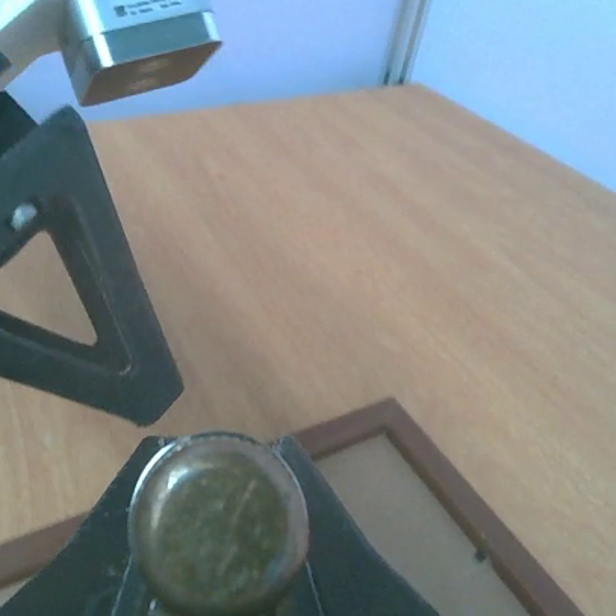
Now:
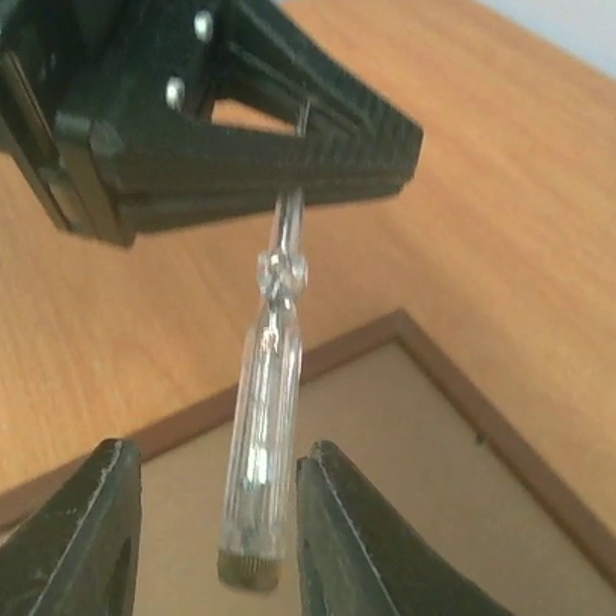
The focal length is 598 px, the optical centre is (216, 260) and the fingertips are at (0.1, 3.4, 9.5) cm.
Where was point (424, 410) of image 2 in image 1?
[417, 515]
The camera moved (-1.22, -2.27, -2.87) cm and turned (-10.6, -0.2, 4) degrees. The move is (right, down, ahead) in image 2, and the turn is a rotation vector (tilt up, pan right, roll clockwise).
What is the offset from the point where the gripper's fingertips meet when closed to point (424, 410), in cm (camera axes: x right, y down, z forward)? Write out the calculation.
In image 1: (417, 515)
Lens distortion: small
With the camera's turn undone = (417, 515) rotated by (10.6, 0.2, -4) degrees = (421, 379)
Shift in y = 379 - 410 = -31 px
Pixels from centre = 379 - 260 = 119 px
Depth = (focal length * move down - pixels from centre * move ahead) / shift = (598 * (-2.27) - 119 * (-2.87)) / (-31) = (-1357.46 - (-341.53)) / (-31) = -1015.93 / (-31) = 32.8 cm
Right of the camera = (x - centre x) * depth / focal length = (424 - 216) * 32.8 / 598 = 11.4 cm
Down from the camera = (y - centre y) * depth / focal length = (410 - 260) * 32.8 / 598 = 8.2 cm
Offset = (right, down, depth) - fingertips = (11.4, 8.2, 32.8) - (0.1, 3.4, 9.5) = (11.3, 4.8, 23.3) cm
Would closing now pinch that exact spot? no
